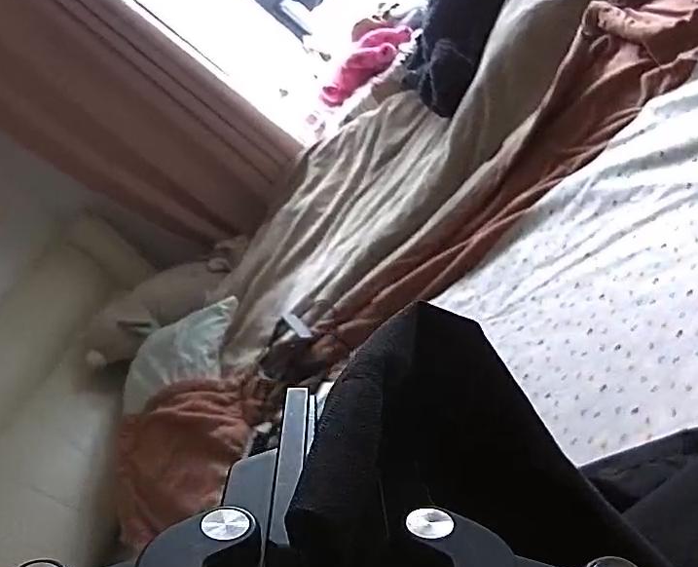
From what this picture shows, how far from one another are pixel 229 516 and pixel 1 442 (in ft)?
4.809

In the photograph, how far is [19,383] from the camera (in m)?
1.389

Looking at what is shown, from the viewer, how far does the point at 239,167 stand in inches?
68.20

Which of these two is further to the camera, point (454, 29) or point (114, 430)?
point (114, 430)

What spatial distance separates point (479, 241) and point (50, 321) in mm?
1304

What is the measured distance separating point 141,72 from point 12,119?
0.560 metres

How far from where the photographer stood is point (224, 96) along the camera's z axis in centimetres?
160.7

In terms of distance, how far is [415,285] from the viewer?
36.42 inches

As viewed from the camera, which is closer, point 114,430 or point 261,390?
point 261,390

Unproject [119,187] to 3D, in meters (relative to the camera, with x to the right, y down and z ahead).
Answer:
(-0.737, -0.304, 1.810)

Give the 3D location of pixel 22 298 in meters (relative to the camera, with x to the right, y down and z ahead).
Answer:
(-0.952, 0.054, 1.573)

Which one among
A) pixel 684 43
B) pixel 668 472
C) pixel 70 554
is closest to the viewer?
pixel 668 472

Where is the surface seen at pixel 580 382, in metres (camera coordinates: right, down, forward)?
(0.204, 0.088, 0.496)

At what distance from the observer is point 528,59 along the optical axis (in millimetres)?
930

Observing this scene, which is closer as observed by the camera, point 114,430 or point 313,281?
point 313,281

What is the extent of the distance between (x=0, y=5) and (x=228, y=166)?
0.925m

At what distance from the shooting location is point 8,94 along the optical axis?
66.47 inches

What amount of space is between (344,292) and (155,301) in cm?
73.0

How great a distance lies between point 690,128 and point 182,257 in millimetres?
1651

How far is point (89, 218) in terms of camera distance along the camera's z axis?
74.37 inches

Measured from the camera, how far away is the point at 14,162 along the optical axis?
72.16 inches

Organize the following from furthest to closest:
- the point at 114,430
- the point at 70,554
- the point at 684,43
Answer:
the point at 114,430 → the point at 70,554 → the point at 684,43

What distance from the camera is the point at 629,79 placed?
0.739m
